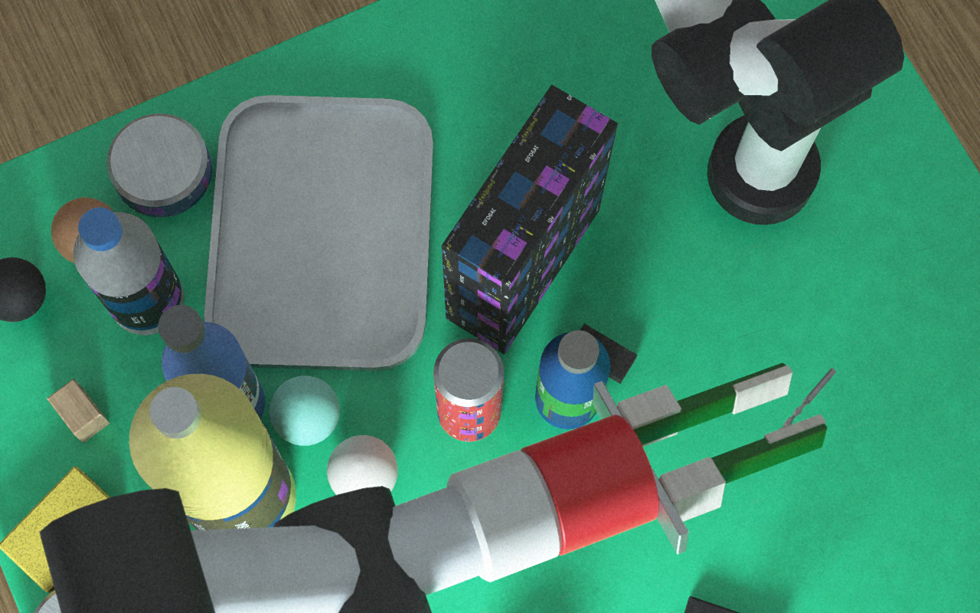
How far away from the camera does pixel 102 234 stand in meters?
1.17

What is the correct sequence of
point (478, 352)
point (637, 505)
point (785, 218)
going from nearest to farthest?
point (637, 505), point (478, 352), point (785, 218)

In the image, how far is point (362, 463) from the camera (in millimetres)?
1253

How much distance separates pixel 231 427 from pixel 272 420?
0.747 ft

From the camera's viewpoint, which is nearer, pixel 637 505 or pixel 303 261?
pixel 637 505

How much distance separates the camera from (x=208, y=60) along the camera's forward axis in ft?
7.32

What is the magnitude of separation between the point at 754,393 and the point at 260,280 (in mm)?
526

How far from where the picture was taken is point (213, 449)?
3.413ft

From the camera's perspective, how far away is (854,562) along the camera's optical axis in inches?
50.81

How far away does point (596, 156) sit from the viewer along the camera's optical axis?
1.19 m

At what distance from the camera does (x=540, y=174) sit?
1181mm

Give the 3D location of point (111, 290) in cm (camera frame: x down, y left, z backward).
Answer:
(-1.2, 29.0, -122.1)

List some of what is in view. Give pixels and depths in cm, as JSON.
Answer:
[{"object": "can", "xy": [468, 389], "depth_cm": 119.2}]

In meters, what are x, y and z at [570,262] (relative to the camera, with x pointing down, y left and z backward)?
(-0.038, -0.068, -1.363)

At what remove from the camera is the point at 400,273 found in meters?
1.35

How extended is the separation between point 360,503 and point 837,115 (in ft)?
1.71

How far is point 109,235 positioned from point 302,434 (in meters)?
0.22

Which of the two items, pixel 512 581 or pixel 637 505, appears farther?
pixel 512 581
